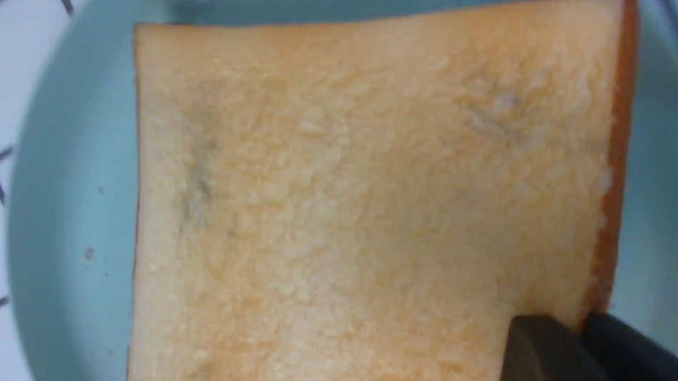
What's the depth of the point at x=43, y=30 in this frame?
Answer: Roughly 0.203 metres
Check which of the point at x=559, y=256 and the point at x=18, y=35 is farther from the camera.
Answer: The point at x=18, y=35
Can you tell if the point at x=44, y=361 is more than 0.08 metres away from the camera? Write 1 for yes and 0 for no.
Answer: 1
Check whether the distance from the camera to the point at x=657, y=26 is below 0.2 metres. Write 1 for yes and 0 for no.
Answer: 1
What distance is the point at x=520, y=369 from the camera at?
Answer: Roughly 0.107 metres
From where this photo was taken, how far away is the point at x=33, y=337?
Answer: Roughly 0.189 metres
